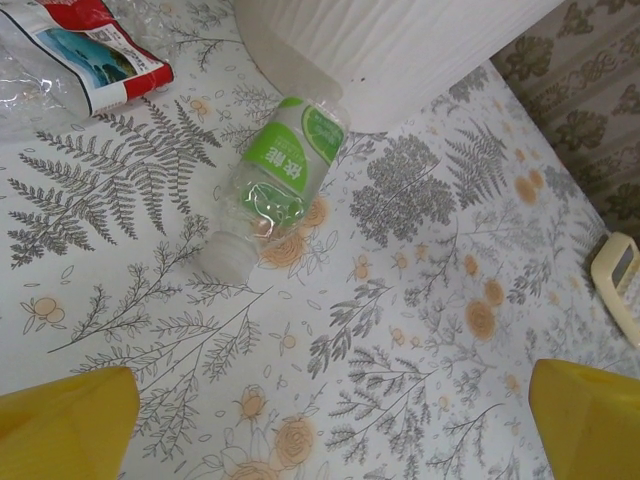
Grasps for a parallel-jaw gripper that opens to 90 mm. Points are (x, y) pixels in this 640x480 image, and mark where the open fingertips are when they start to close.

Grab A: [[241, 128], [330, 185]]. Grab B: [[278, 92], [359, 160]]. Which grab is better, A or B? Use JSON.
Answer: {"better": "A", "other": "off_balance"}

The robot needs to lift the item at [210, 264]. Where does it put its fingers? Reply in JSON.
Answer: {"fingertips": [[224, 153], [316, 214]]}

